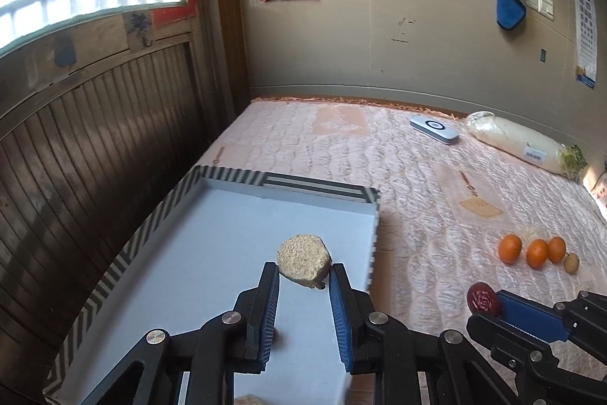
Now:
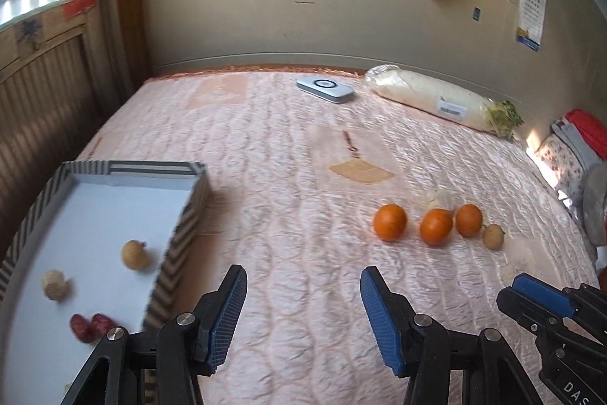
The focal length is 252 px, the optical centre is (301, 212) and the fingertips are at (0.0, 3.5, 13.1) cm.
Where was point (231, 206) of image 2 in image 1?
[393, 229]
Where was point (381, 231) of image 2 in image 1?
[506, 255]
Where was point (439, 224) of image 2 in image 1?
[542, 251]
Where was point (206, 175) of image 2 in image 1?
[379, 199]
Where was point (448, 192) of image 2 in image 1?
[541, 227]
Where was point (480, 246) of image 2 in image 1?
[563, 270]
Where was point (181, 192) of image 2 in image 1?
[355, 214]
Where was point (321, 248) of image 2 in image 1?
[467, 267]
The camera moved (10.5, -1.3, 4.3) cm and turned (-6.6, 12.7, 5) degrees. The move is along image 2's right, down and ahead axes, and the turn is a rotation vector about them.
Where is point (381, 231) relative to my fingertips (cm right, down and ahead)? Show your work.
Same point in image 1: (506, 255)
Lens distortion: too large to triangulate
Depth ≈ 20.3 cm
Right of the camera ≈ 6.7 cm
Down from the camera ≈ 1.6 cm
From the fingertips = (right, down, depth) - fingertips = (6.7, 1.6, 20.3) - (0.0, 3.5, 13.1) = (6.7, -1.9, 7.2) cm
Would closing now pinch that exact spot? no
